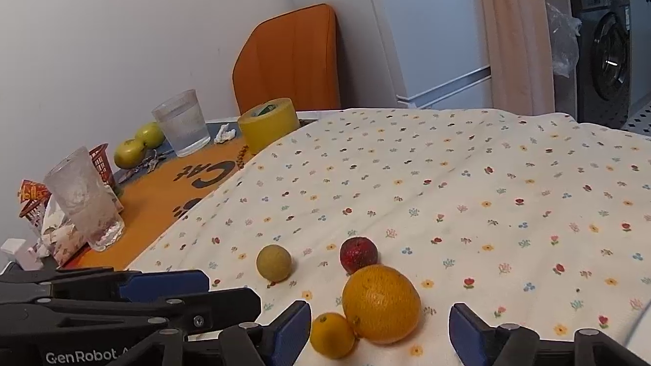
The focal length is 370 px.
the large orange @ (x=381, y=301) width: 1.5 in
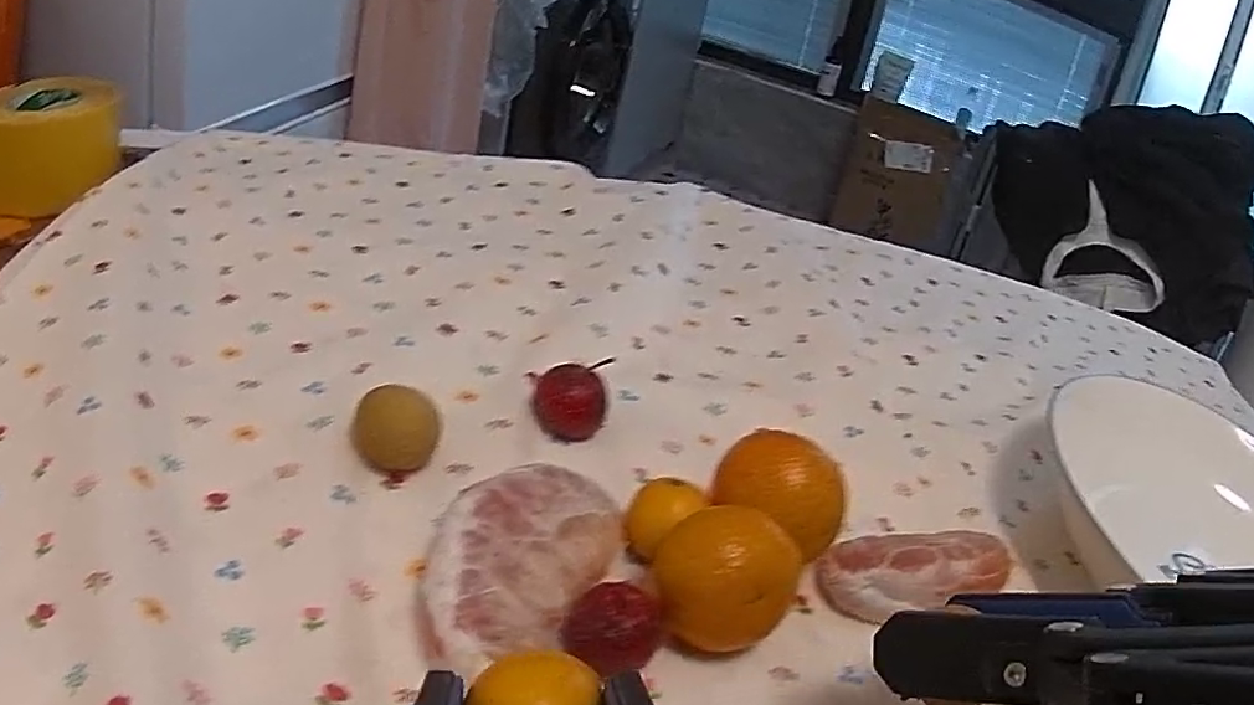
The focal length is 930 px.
the olive-green fruit @ (x=399, y=422) width: 1.0 in
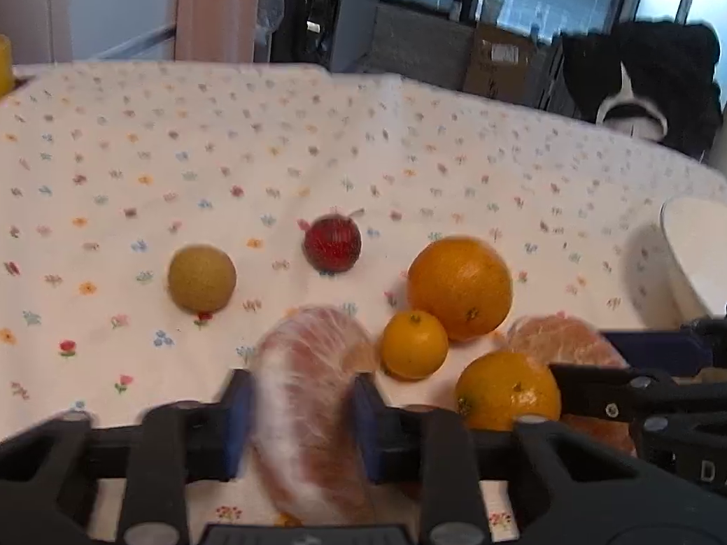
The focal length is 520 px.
the red fruit @ (x=331, y=243) width: 1.0 in
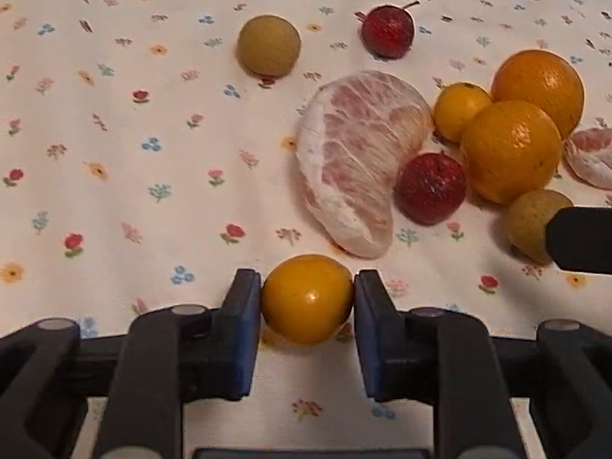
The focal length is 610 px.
the peeled segment @ (x=364, y=122) width: 1.5 in
